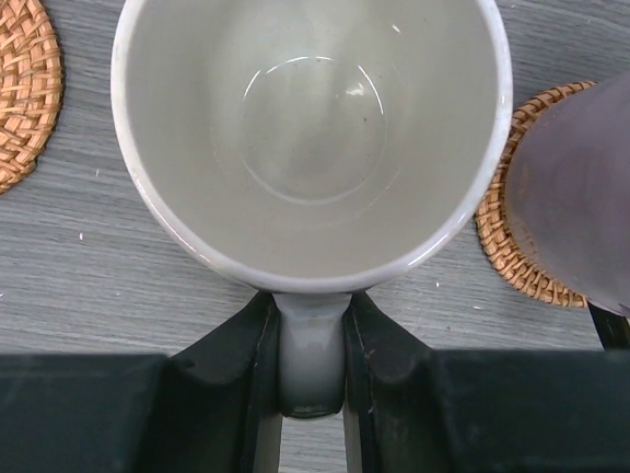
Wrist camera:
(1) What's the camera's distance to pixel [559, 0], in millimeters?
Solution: 176
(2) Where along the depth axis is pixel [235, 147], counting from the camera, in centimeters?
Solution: 14.0
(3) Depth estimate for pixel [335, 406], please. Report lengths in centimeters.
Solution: 10.3
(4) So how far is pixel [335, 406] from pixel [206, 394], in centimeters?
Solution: 6.0
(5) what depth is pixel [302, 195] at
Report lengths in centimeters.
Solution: 15.0
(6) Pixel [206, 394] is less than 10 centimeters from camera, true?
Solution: Yes
